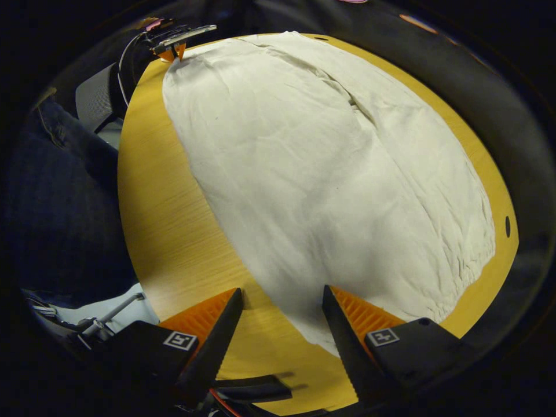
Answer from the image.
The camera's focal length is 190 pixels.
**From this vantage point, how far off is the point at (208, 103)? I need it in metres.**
~0.20m

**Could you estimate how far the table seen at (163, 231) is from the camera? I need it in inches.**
~6in

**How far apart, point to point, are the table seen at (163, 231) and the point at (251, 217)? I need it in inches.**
~3in

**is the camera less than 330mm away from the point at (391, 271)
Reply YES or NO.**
YES

